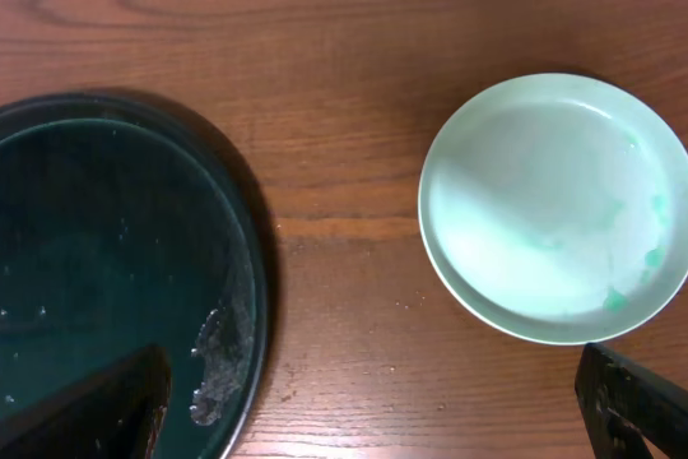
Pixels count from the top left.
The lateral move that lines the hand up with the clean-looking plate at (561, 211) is 6 in right.
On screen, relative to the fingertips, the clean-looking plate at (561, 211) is higher.
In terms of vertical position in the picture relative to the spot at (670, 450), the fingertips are further up.
